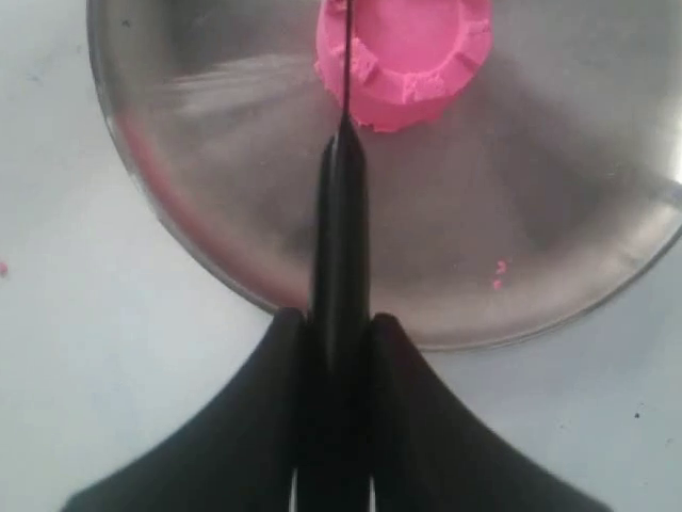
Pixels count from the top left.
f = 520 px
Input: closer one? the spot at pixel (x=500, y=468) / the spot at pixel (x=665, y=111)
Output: The spot at pixel (x=500, y=468).
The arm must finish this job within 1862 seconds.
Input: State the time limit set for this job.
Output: 1862 seconds
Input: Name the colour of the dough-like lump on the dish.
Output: Bright pink
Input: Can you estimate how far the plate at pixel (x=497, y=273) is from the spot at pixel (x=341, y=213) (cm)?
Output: About 11.7 centimetres.
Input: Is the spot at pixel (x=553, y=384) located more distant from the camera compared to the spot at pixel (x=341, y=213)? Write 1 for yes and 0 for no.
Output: 1
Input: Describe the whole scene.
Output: A shiny, round metal dish rests on a pale surface, with a soft, dough-like lump sitting on it near the top of the view. A long black object with a thin tip reaches up from the dark gripper at the bottom and overlaps the lump. A few small crumbs are scattered around.
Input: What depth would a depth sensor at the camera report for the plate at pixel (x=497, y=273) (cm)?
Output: About 21.5 centimetres.
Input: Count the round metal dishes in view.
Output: There is one round metal dish.
